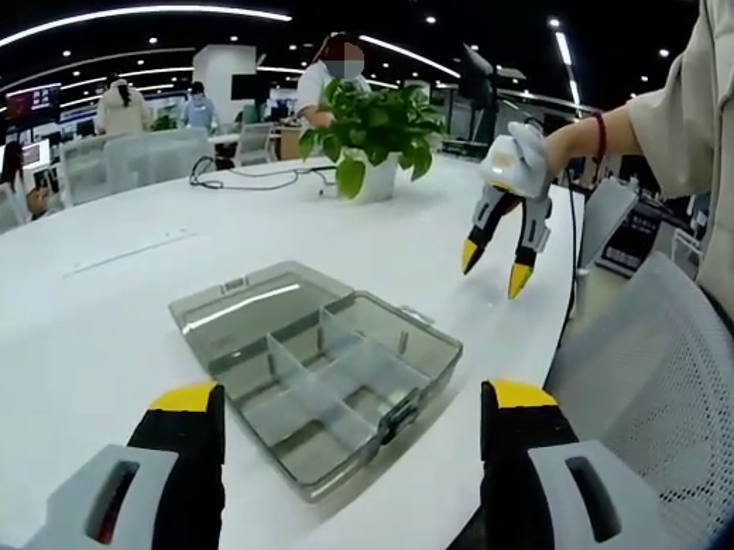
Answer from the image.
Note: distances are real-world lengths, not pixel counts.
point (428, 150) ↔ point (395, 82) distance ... 5.649 meters
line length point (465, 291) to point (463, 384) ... 0.167 meters
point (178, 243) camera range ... 0.445 meters
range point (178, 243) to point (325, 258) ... 0.269 meters
